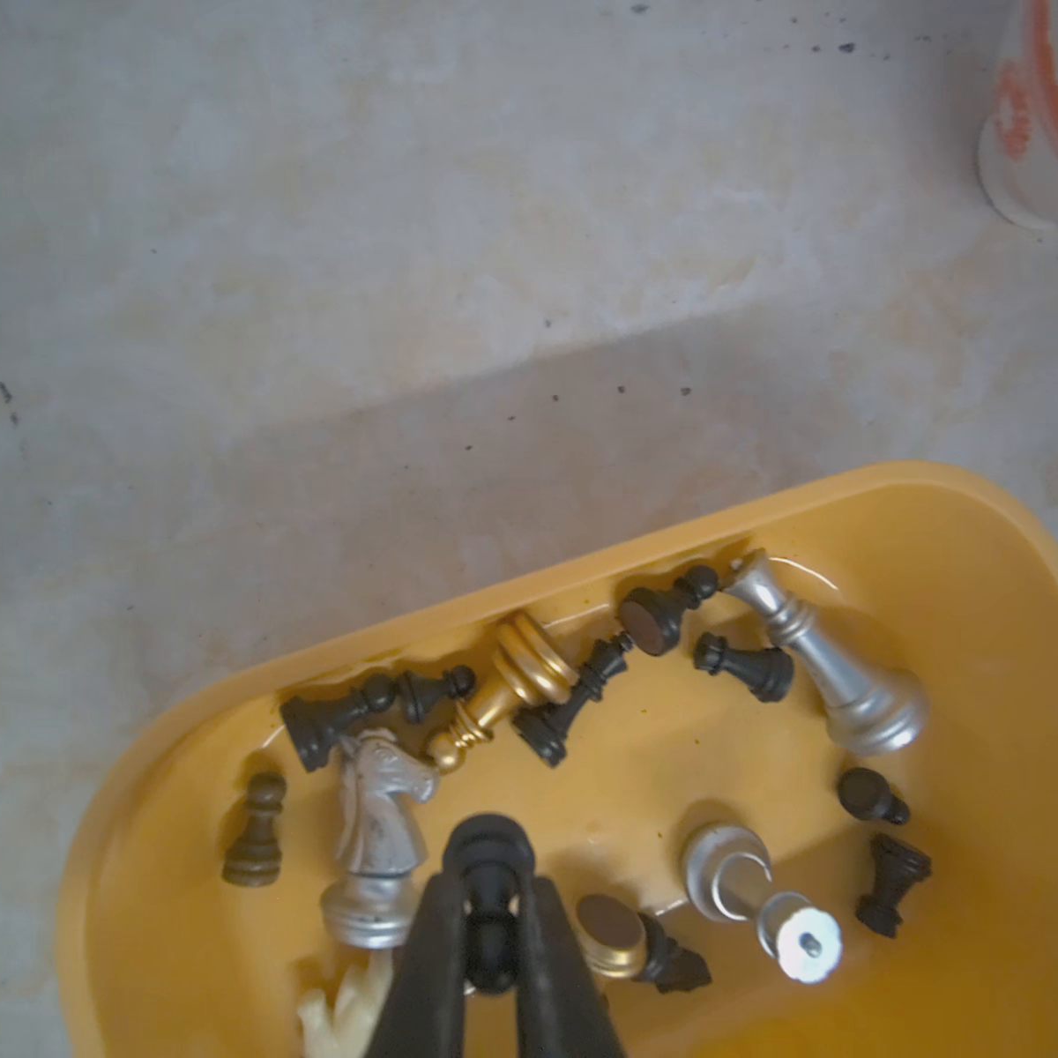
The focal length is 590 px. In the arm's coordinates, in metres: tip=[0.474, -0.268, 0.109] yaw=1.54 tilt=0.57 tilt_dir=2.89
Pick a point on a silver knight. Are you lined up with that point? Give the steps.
Silver knight: pixel (381, 825)
Spot straight below the gripper: (468, 886)
Error right in the picture ≈ -0.014 m
Error up in the picture ≈ -0.014 m (as if seen from straight overhead; perspective puts the point's pixel above the landing spot)
Picture right, in the arm's axes = (cos(yaw), sin(yaw)) = (cos(1.54), sin(1.54)) = (0.031, 1.000)
Picture up, in the arm's axes = (-sin(yaw), cos(yaw)) = (-1.000, 0.031)
Move = error right × picture right + error up × picture up = -0.014 × (0.031, 1.000) + (-0.014) × (-1.000, 0.031) = (0.014, -0.014) m
Goal = tip + move = (0.474, -0.268) + (0.014, -0.014) = (0.488, -0.282) m
Distance to move = √(0.014² + (-0.014)²) = 0.01980 m
Lined up (within 0.02 m)? 0.01980 < 0.02, so yes
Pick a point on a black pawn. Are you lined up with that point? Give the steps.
Black pawn: pixel (487, 838)
Spot straight below the gripper: (468, 886)
Error right in the picture ≈ 0.004 m
Error up in the picture ≈ 0.007 m
Picture right, in the arm's axes = (cos(yaw), sin(yaw)) = (cos(1.54), sin(1.54)) = (0.031, 1.000)
Picture up, in the arm's axes = (-sin(yaw), cos(yaw)) = (-1.000, 0.031)
Move = error right × picture right + error up × picture up = 0.004 × (0.031, 1.000) + 0.007 × (-1.000, 0.031) = (-0.007, 0.004) m
Goal = tip + move = (0.474, -0.268) + (-0.007, 0.004) = (0.467, -0.264) m
Distance to move = √((-0.007)² + 0.004²) = 0.008 m
Lined up (within 0.02 m)? 0.008 < 0.02, so yes
